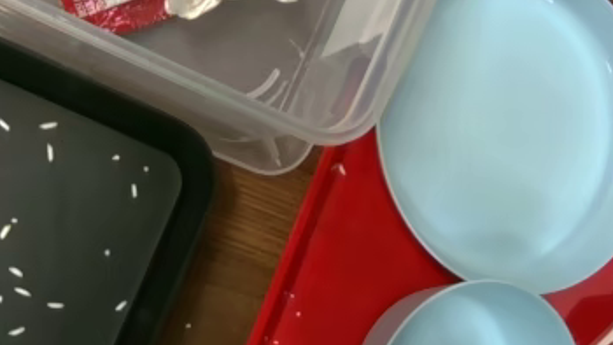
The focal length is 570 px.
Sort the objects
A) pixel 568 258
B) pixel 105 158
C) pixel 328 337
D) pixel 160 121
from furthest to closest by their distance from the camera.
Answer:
pixel 568 258 → pixel 328 337 → pixel 105 158 → pixel 160 121

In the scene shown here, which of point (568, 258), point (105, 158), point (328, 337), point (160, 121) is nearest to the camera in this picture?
point (160, 121)

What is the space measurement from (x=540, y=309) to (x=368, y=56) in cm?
16.1

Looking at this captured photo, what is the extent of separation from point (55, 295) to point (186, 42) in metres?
0.128

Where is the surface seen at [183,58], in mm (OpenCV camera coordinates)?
(-57, -53, 267)

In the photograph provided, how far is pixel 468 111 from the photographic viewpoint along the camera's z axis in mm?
315

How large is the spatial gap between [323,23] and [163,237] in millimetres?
130

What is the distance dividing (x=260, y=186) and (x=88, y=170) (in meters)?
0.079

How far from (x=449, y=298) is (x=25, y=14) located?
0.227 m

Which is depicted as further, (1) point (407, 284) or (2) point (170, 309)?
(1) point (407, 284)

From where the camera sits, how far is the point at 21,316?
244 millimetres

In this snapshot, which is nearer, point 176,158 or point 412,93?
point 176,158

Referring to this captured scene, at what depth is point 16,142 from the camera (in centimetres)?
24.6

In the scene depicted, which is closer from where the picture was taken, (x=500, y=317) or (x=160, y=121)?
(x=160, y=121)

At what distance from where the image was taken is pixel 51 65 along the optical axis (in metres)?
0.225

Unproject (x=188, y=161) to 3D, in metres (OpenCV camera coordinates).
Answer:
(-0.053, -0.005, 0.258)

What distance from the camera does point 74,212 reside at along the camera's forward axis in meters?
0.253

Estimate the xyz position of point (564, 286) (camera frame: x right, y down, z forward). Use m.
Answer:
(0.143, 0.063, 0.310)

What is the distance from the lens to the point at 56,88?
243mm

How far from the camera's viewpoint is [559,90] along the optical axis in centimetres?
33.6

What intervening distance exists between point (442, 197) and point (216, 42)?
0.143 metres

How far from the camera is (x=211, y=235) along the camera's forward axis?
27.3 cm

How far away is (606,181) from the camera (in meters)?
0.339
